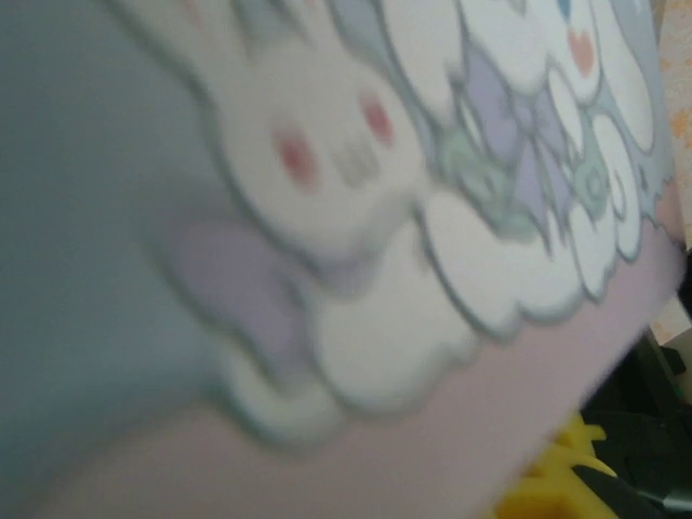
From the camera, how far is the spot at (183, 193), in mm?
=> Roughly 37 mm from the viewpoint.
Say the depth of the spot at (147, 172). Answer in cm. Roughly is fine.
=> I'd say 4 cm.
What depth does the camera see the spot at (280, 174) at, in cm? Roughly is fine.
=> Somewhere near 4 cm.
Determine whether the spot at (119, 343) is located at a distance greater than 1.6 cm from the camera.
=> Yes
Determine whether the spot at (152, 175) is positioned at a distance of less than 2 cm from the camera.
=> No
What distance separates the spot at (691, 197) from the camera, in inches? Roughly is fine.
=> 21 in, roughly.
